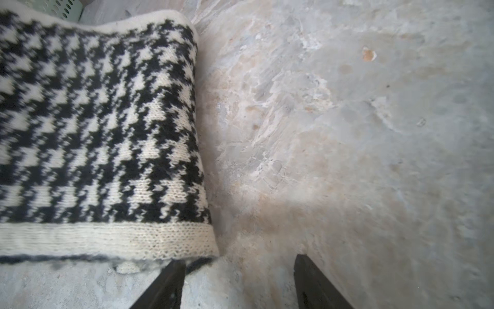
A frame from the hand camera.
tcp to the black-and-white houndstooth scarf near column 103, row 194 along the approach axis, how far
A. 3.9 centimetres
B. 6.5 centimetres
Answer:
A.
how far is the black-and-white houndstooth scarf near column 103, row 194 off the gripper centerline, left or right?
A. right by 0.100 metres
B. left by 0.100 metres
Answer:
B.
